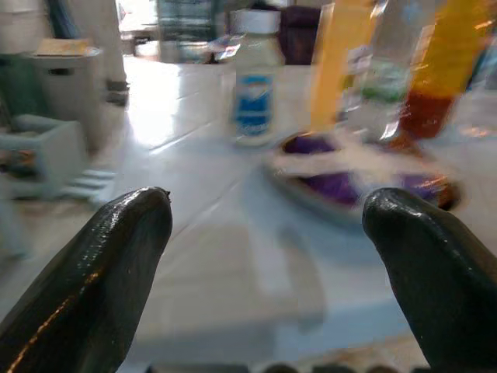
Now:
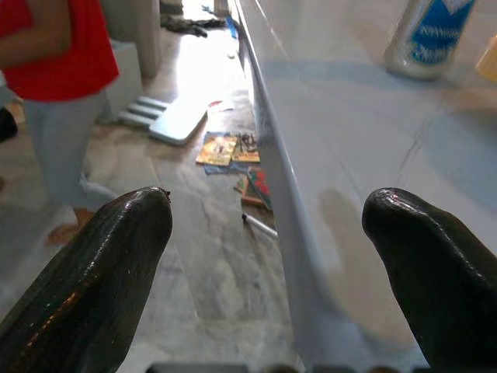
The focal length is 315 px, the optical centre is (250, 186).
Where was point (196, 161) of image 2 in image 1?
hidden
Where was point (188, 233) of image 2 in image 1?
hidden
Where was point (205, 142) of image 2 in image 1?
hidden
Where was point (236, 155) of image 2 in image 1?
hidden
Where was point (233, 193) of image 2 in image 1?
hidden
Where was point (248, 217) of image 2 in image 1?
hidden
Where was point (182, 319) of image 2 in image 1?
out of view
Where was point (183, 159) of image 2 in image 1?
hidden
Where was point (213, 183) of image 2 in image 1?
hidden
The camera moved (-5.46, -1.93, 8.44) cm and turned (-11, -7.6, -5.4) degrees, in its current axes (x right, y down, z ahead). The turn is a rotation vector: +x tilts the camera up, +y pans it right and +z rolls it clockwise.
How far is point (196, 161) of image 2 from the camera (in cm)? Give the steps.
Match in image 1: hidden, so can't triangulate
Depth by eye ≈ 127.7 cm
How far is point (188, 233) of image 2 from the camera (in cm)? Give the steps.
Match in image 1: hidden, so can't triangulate
Depth by eye ≈ 101.8 cm
